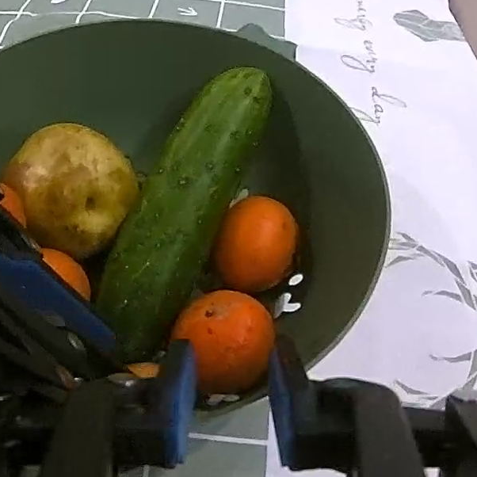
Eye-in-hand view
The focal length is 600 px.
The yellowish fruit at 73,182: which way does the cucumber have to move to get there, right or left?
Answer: left
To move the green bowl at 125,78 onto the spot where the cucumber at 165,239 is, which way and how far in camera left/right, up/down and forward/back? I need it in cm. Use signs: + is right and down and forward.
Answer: (+2.7, +7.7, -5.3)
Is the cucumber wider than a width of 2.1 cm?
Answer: yes
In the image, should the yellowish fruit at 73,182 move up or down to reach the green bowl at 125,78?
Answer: up
